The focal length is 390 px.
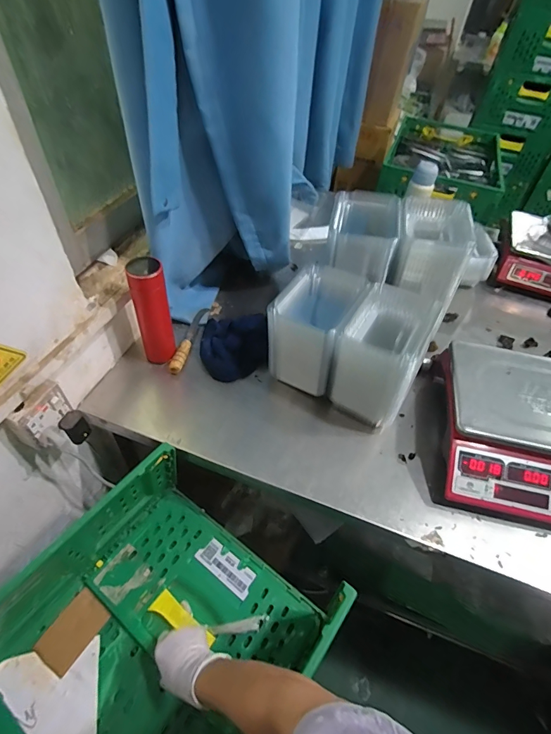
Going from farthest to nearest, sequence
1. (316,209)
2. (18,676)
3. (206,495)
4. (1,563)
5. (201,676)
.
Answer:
(316,209) > (206,495) > (1,563) > (18,676) > (201,676)

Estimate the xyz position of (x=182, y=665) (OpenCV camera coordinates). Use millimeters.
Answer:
(-122, 392, 510)

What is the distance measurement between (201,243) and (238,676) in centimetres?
74.8

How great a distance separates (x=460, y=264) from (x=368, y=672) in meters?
1.146

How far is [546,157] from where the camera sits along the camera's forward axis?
1.777 m

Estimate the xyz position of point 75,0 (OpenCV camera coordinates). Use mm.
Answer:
(-294, -540, 573)

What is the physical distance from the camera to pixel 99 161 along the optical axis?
27.93 inches

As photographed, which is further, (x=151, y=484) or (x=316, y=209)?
(x=316, y=209)

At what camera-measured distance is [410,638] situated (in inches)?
44.95

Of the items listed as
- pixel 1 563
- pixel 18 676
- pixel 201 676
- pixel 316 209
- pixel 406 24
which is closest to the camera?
pixel 201 676

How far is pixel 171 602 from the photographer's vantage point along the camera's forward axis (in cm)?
64.3

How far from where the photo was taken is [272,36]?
0.618 metres

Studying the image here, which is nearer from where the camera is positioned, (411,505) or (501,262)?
(411,505)

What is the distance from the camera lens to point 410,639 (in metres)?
1.140

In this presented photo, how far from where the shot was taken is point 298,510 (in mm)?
979

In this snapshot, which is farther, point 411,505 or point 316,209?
point 316,209

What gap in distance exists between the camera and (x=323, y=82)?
1.129 metres

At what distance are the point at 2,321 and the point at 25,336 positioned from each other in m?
0.047

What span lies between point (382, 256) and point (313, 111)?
2.284 ft

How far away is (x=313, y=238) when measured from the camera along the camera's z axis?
1146 millimetres

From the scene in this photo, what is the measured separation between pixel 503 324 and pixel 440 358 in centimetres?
27.0

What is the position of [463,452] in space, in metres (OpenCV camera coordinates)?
(0.313, 0.142, 0.647)

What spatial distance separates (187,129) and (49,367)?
45.7cm
